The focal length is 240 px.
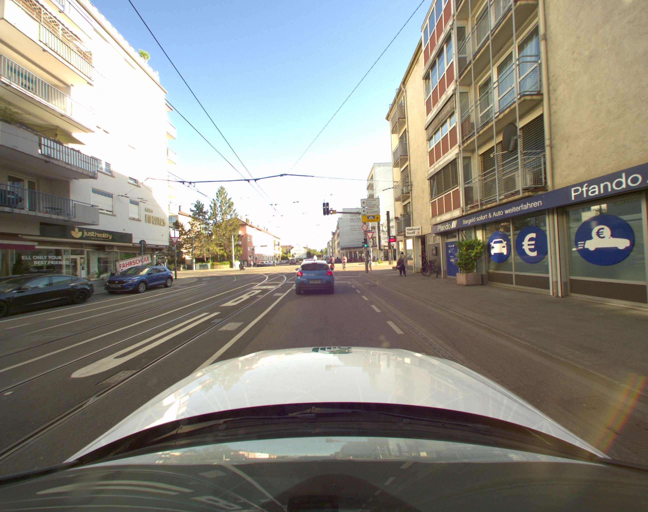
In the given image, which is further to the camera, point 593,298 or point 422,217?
point 422,217

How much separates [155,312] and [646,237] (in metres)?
12.4

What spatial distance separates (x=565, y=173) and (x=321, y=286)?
327 inches

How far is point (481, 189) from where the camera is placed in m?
9.99

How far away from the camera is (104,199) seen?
54.7ft

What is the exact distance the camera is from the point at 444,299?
7.46 meters

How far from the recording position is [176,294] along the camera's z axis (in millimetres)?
11859

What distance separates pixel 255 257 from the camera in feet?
249

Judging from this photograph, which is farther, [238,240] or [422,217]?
[238,240]

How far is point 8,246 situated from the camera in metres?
10.8

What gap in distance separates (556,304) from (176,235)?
29.8 metres

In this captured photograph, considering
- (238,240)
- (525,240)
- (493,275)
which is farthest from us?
(238,240)

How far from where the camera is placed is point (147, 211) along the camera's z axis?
67.8 ft

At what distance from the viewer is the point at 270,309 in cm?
760

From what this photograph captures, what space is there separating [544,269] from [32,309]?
1814 cm

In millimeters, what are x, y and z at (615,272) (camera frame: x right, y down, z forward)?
(6608, 413, 5583)

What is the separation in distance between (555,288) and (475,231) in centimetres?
421

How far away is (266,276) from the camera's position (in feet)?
73.3

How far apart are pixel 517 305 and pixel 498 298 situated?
97 cm

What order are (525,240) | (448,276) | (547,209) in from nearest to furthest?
1. (547,209)
2. (525,240)
3. (448,276)

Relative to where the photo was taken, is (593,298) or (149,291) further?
(149,291)

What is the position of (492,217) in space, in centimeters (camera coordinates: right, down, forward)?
(584, -131, 865)

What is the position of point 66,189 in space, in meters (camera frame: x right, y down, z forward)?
(-15.64, -3.81, 14.46)
